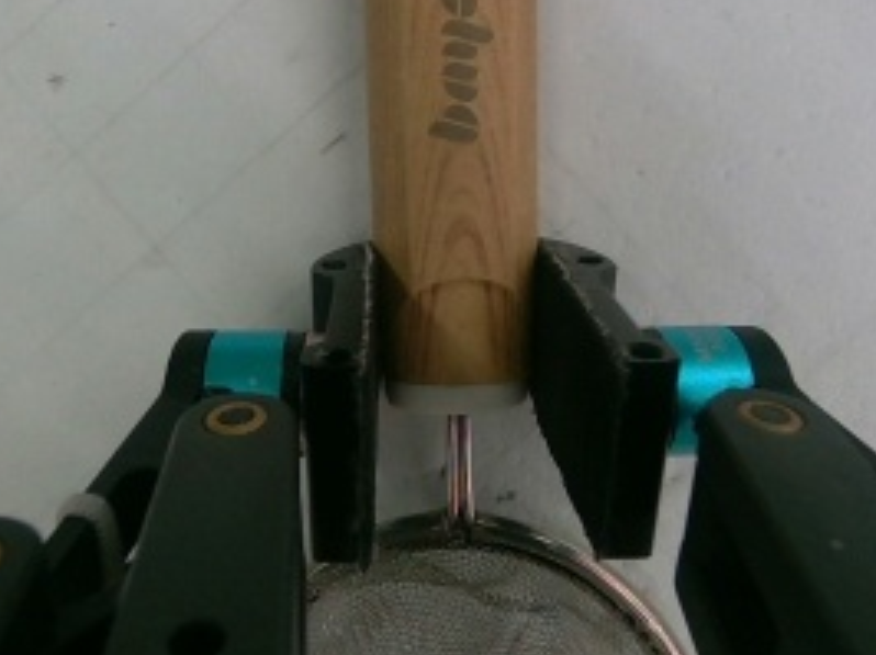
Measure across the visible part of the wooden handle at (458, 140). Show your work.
Actual size ≈ 2.0 cm
Edge pixels: (370, 143), (534, 138)
Apparent size = sqrt((534 - 370)^2 + (143 - 138)^2) = 164 px
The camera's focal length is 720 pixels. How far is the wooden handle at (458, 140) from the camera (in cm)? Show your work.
Distance = focal length * actual size / apparent size = 720 * 2.0 / 164 = 8.8 cm
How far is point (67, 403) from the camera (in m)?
0.112
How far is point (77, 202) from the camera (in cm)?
11.2
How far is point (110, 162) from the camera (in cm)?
11.2
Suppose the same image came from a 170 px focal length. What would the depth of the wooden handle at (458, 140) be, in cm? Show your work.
Distance = focal length * actual size / apparent size = 170 * 2.0 / 164 = 2.1 cm
